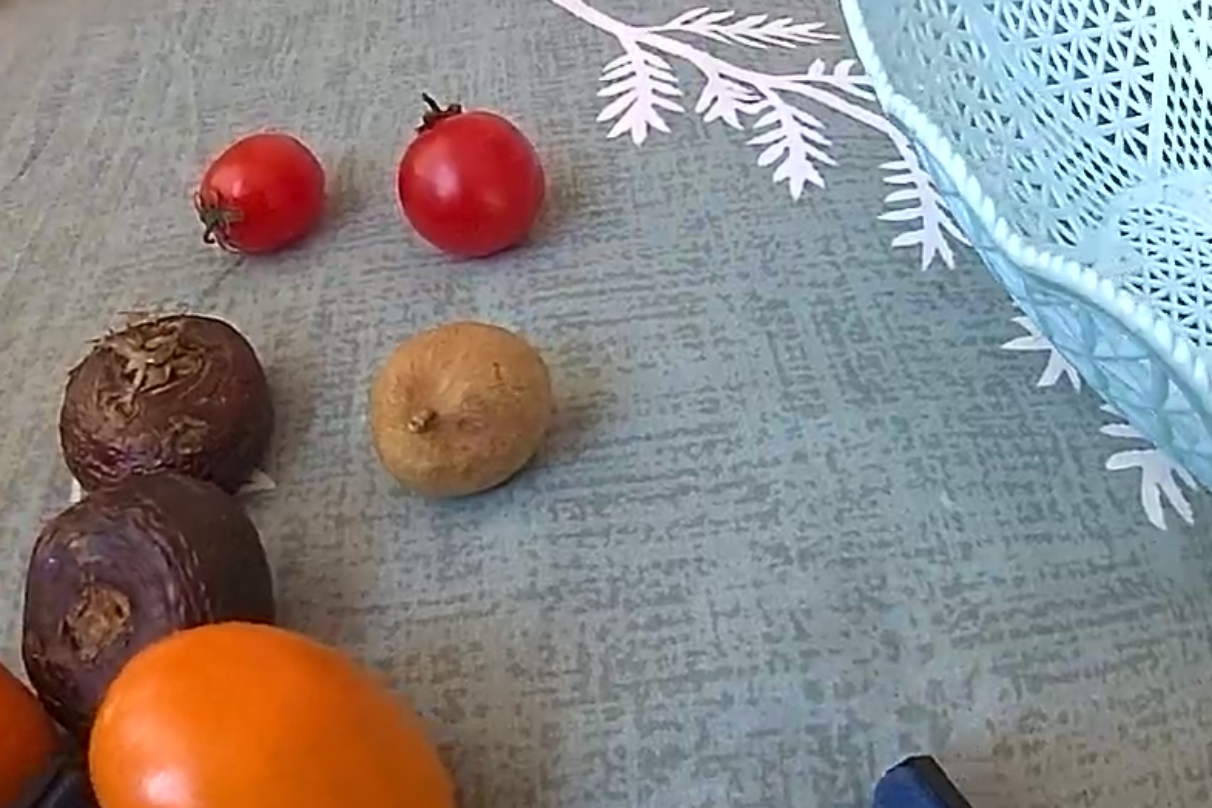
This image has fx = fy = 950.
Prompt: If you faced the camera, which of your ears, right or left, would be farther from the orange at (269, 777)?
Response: left

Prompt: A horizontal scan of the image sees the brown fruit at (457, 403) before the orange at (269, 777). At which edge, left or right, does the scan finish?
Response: left

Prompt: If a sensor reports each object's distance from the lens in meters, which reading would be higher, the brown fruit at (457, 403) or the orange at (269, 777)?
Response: the brown fruit

